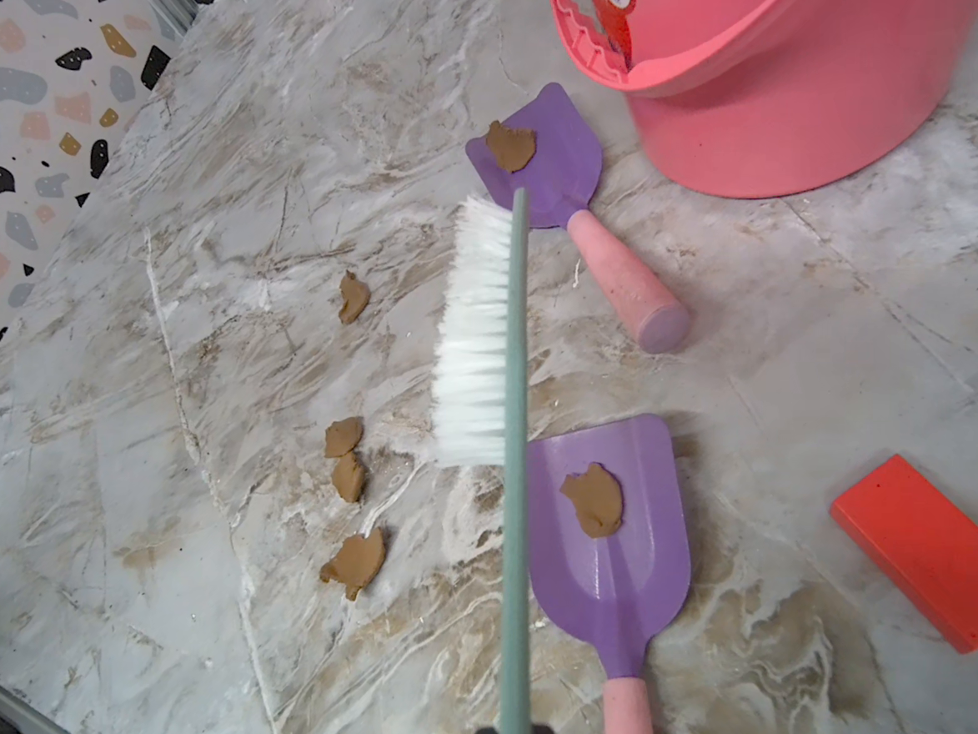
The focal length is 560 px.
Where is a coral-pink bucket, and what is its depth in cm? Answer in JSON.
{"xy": [790, 70], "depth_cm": 22.0}
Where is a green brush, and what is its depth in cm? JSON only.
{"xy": [480, 330], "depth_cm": 12.4}
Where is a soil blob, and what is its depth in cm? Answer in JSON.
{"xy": [510, 144], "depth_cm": 35.5}
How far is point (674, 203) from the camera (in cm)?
31.2
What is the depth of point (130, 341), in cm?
47.3
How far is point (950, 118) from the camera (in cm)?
26.9
